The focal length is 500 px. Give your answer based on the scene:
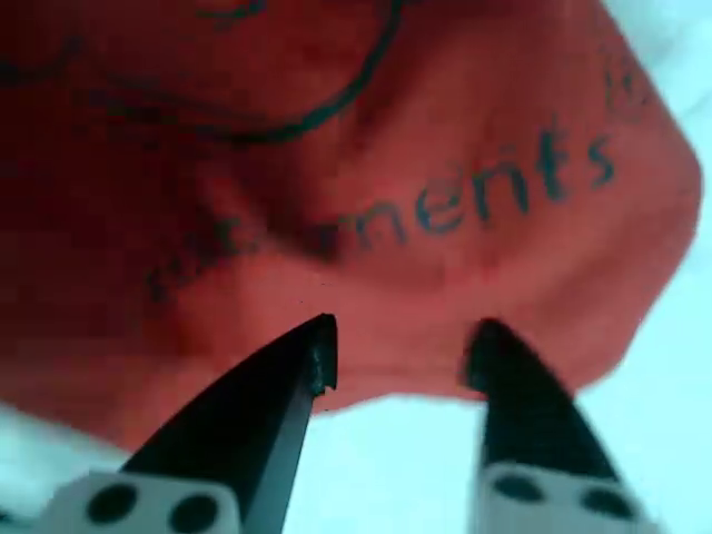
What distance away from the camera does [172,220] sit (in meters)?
0.143

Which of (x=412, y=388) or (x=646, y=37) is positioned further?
(x=412, y=388)

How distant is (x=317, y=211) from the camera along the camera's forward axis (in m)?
0.142

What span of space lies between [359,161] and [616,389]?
12.4 centimetres

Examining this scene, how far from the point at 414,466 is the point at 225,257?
11.5 cm

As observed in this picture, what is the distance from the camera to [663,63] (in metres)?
0.128

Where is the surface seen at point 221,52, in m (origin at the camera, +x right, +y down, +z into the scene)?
(-0.035, -0.053, 0.125)

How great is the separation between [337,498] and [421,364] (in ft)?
0.271

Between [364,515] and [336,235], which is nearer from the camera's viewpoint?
[336,235]

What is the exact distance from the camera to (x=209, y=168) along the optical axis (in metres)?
0.139

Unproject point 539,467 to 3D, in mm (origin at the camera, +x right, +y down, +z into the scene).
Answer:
(28, 32, 81)

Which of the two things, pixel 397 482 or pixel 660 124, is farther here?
pixel 397 482

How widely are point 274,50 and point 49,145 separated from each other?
0.065m

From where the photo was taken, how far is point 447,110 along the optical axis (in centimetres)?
12.7

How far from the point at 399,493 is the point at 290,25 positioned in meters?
0.178

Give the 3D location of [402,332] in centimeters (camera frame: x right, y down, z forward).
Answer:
(1.2, 2.1, 16.1)

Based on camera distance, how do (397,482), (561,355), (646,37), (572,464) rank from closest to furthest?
(572,464) → (646,37) → (561,355) → (397,482)

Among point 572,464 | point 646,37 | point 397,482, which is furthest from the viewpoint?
point 397,482

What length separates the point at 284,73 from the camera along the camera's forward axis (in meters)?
0.127

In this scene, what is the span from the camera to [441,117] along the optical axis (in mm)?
128

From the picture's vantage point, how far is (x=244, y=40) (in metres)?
0.124

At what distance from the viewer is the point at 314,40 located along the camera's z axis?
12.3cm

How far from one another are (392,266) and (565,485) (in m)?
0.082
